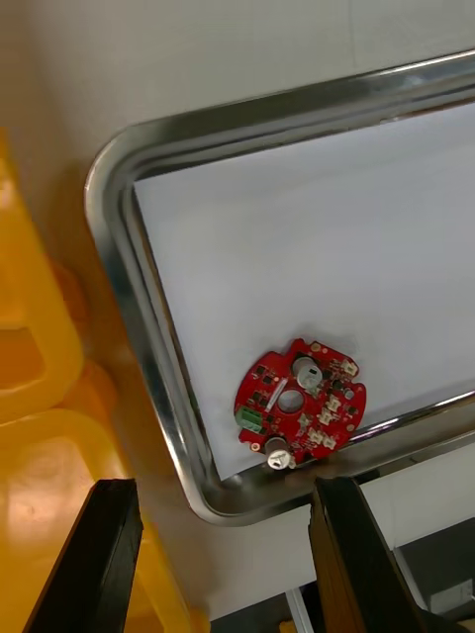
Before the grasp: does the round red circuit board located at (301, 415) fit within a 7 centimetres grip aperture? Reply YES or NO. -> NO
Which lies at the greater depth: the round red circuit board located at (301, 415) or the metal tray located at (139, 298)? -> The round red circuit board
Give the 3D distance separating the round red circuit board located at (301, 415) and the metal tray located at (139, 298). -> 14.4 centimetres
